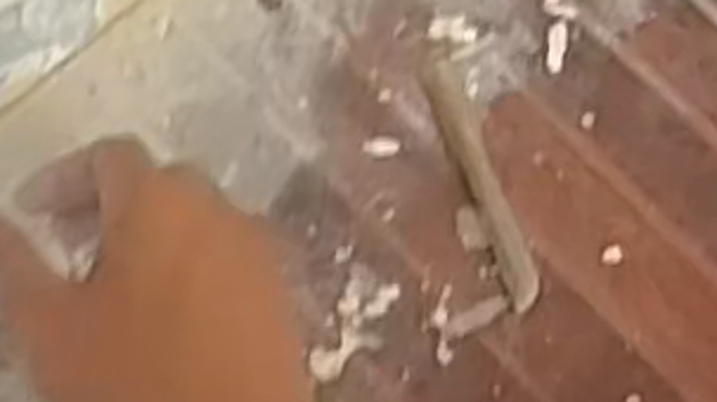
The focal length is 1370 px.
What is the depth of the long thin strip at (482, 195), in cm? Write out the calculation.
Edges: (442, 59), (477, 327)
Real span ≈ 10.2 cm
Apparent span = √((477 - 442)² + (327 - 59)²) = 270 px
Depth = focal length × real span / apparent span = 1370 × 10.2 / 270 = 51.8 cm
